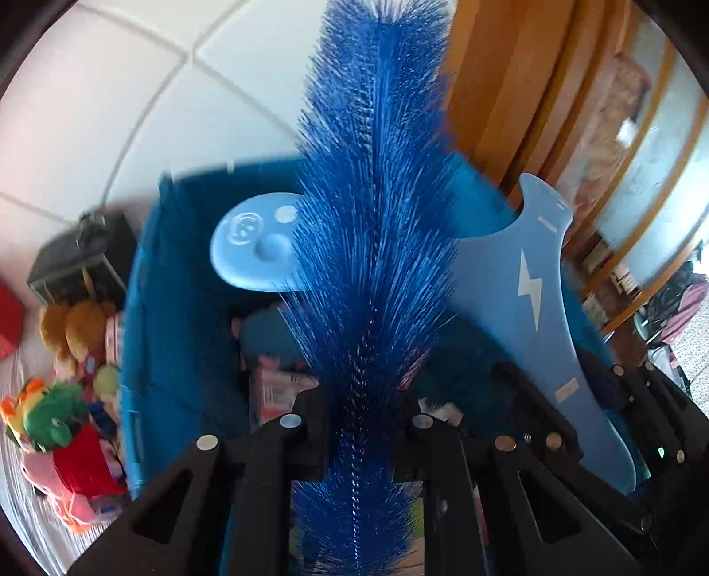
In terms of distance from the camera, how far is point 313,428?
78 mm

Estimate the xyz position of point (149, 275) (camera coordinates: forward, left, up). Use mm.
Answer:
(161, 152, 18)

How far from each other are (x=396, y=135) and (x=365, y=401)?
0.09 metres

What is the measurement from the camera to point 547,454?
5.9 centimetres

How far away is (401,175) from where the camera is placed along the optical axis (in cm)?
8.0

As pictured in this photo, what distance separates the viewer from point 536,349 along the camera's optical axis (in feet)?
0.33

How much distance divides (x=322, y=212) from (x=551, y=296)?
0.11 metres

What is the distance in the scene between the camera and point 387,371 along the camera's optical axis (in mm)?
89

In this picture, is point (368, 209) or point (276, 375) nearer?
point (368, 209)

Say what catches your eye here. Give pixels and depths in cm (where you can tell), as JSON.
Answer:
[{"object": "white tiled wall", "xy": [133, 111]}, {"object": "open blue fabric bin", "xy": [177, 319], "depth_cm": 19.7}, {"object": "brown bear", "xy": [75, 328]}, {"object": "long blue bristle brush", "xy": [377, 248], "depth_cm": 8.4}, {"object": "black box", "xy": [84, 262]}]

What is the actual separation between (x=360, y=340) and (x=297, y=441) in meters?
0.04

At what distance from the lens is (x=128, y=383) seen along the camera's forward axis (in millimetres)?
112

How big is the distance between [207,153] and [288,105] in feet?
0.56

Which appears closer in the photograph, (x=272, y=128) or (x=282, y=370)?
(x=282, y=370)

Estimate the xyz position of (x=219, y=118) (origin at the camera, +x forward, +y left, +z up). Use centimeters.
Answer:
(34.9, 23.1, 31.1)

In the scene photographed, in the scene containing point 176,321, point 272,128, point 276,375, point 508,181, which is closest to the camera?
point 176,321

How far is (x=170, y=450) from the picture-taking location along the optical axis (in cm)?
12.0

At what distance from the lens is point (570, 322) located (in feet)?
0.70
